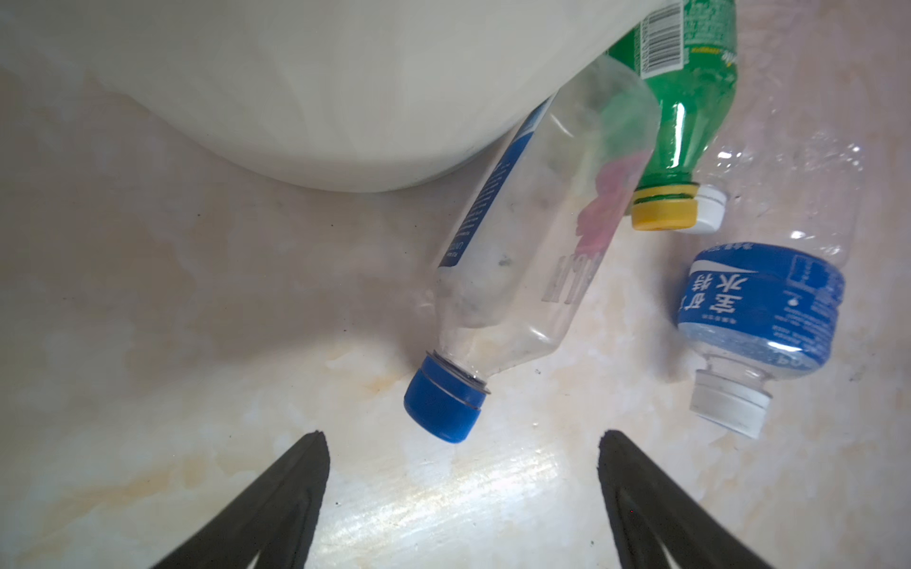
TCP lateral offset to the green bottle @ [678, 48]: right by 10.0 cm
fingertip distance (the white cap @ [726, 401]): 15.5 cm
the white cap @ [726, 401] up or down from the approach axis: down
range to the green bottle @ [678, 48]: 14.2 cm
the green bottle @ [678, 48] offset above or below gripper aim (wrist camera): up by 10.7 cm
